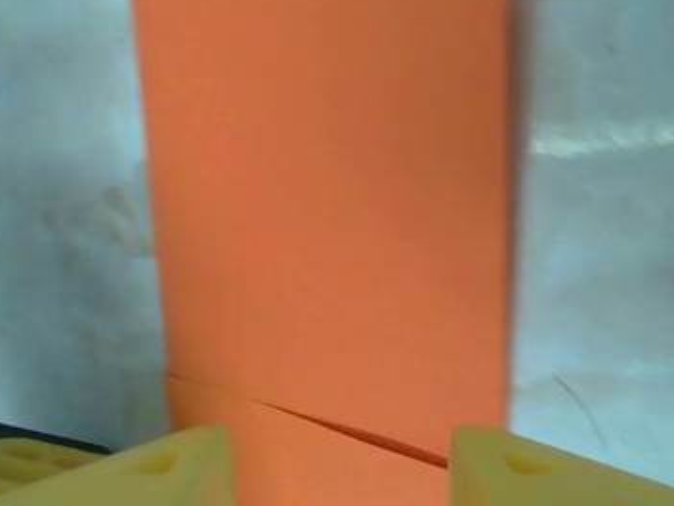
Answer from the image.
Report fingertip-to-sheet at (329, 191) range. Report lengths in meters. Tell me briefly. About 0.070 meters.
